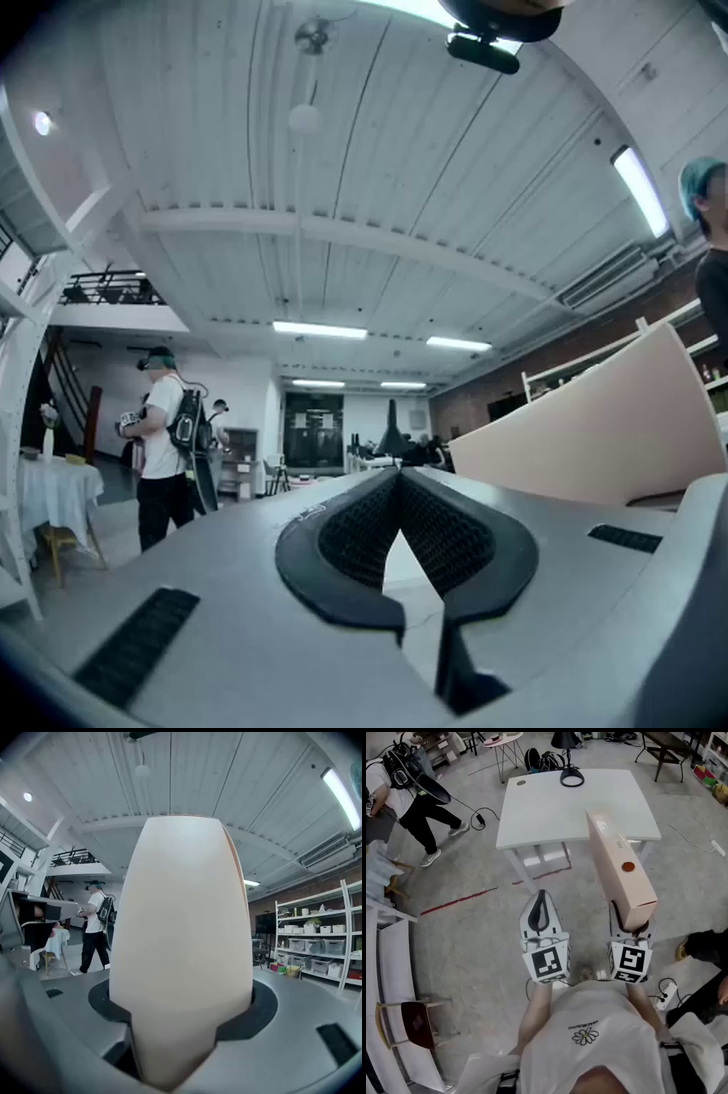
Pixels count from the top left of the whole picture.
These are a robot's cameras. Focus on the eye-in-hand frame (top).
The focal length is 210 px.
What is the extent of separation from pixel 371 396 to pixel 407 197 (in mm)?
5085

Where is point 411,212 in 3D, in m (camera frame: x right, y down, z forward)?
(0.394, -1.368, 1.657)

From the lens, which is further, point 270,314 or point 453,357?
point 453,357

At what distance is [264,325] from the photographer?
3.480 meters

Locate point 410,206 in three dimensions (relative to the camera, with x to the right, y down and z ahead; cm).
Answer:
(37.0, -138.8, 160.4)

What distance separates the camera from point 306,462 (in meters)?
5.270

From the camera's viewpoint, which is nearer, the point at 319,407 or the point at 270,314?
the point at 270,314

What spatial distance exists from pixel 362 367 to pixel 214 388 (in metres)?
3.377

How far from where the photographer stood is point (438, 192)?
143.7 centimetres

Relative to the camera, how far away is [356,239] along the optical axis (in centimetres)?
177.0

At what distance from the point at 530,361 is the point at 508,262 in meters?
2.648

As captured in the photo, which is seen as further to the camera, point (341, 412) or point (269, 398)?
point (341, 412)

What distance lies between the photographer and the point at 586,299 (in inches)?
76.71

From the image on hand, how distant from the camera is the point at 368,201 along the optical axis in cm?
158.4

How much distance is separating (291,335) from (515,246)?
362.1 cm

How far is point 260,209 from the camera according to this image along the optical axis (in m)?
1.614

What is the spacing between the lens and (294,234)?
169.5 centimetres
